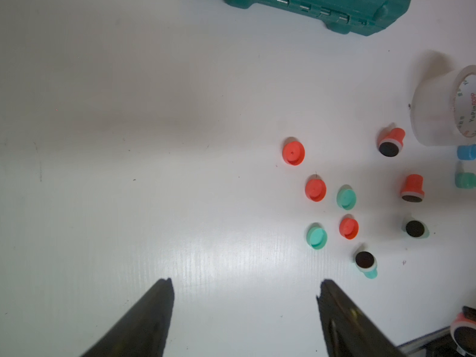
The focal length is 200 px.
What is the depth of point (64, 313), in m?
0.181
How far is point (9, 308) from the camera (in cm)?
16.8
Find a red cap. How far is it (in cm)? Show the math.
Pixel: (294, 151)
Endpoints: (282, 153), (304, 153)
Size in pixels = 304 − 282 = 22 px
True size ≈ 2.7 cm
Depth = focal length × true size ÷ size in pixels = 200 × 2.7 ÷ 22 = 24.5 cm
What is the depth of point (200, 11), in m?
0.197
